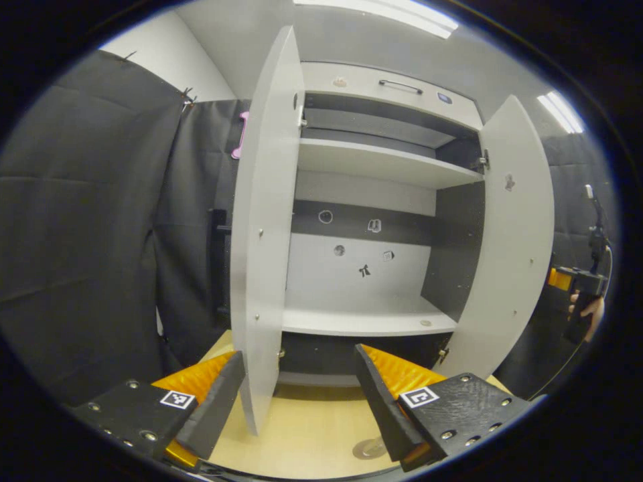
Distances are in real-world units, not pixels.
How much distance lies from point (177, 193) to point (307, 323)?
0.887 m

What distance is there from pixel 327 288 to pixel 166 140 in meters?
1.119

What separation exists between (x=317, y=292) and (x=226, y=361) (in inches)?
24.20

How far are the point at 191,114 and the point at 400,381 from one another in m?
1.392

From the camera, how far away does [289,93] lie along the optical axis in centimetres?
23.4

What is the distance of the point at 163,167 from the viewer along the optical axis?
79.2cm

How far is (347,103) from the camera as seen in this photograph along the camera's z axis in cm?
45.3

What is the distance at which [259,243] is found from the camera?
202 millimetres

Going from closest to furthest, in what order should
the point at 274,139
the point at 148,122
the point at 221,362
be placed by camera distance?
the point at 221,362 < the point at 274,139 < the point at 148,122

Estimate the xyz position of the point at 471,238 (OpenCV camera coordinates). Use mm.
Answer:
(436, -10, 505)

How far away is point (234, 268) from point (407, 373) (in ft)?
0.532

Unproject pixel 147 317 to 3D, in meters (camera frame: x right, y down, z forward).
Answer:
(-0.806, 0.415, 0.696)

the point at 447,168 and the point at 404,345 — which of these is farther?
the point at 404,345

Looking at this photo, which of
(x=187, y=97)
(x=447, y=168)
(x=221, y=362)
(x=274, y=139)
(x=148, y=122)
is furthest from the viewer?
(x=187, y=97)

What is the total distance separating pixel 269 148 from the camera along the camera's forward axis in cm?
19.4

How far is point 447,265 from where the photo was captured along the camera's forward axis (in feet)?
2.021

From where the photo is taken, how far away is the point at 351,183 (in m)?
0.696

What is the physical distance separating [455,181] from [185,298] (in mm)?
1238

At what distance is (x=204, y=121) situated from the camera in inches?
33.78

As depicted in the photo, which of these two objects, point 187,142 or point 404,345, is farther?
point 187,142

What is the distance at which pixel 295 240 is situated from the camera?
0.722 metres

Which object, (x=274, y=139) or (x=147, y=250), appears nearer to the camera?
(x=274, y=139)

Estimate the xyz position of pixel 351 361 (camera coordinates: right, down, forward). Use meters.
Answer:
(0.112, 0.443, 0.596)
